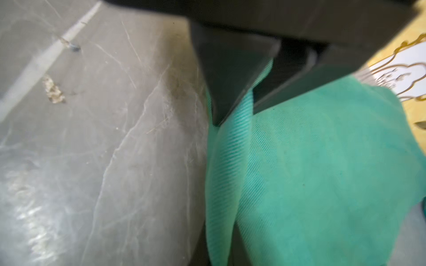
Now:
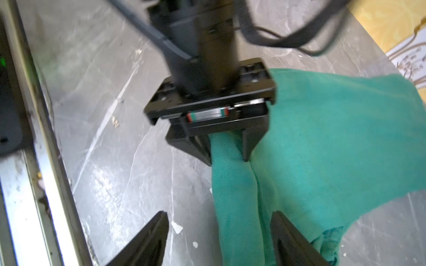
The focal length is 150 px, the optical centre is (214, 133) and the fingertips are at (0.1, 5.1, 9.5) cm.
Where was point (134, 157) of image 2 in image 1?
[103, 180]
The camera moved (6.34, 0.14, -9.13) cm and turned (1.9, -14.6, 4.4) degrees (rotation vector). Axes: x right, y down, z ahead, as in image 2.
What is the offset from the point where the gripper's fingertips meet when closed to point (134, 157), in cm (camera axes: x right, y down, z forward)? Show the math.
Same point in image 1: (103, 180)
Lens distortion: small
Without the rotation = (103, 180) rotated by (-1.9, 14.6, -4.4) degrees = (156, 185)
Disparity in y = 185 - 157 = 28 px
Pixels from centre = 185 - 133 = 52 px
Depth = (focal length * move down - pixels from centre * move ahead) / disparity = (150 * 0.14 - 52 * (-9.13)) / 28 = (21 - (-474.76)) / 28 = 495.76 / 28 = 17.7 cm
Right of the camera: about -9.6 cm
Down from the camera: about 2.7 cm
From the fingertips = (right, down, depth) - fingertips = (-9.6, 2.7, 17.7) - (0.1, 5.1, 9.5) = (-9.7, -2.4, 8.2) cm
Between the fingers? no
